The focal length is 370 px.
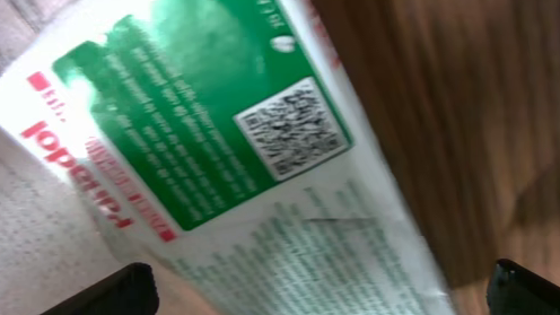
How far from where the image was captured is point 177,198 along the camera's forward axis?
6.9cm

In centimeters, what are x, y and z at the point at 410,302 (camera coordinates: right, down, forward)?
(3.2, 3.5, 8.6)

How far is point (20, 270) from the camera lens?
5.01 inches

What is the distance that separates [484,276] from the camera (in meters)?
0.118

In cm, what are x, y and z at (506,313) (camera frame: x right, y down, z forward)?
(5.4, 3.7, 8.3)

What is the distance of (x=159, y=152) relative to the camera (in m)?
0.065

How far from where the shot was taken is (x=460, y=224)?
107 millimetres

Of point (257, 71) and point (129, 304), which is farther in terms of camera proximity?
point (129, 304)

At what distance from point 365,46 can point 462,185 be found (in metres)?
0.050

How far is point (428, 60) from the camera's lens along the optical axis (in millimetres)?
82

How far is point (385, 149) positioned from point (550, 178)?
0.050 metres

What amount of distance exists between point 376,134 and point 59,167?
6.8 centimetres

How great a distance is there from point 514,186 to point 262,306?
7.7 centimetres

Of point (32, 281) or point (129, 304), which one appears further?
point (32, 281)

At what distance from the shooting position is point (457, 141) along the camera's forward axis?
93mm

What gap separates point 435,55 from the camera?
0.269 ft

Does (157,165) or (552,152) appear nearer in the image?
(157,165)

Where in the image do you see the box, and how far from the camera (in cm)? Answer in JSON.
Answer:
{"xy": [209, 116], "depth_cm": 6.1}
